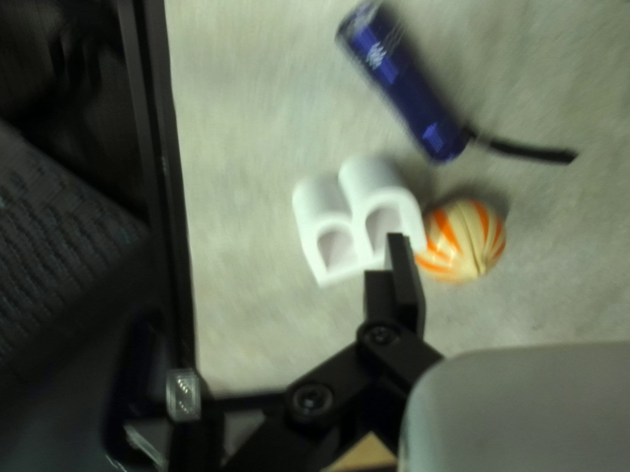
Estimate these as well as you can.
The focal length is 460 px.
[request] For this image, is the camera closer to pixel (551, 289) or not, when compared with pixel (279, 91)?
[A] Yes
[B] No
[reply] B
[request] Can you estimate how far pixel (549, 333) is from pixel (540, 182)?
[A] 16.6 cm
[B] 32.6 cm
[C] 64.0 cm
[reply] A
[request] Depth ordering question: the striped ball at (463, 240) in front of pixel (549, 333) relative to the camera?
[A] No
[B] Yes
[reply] B
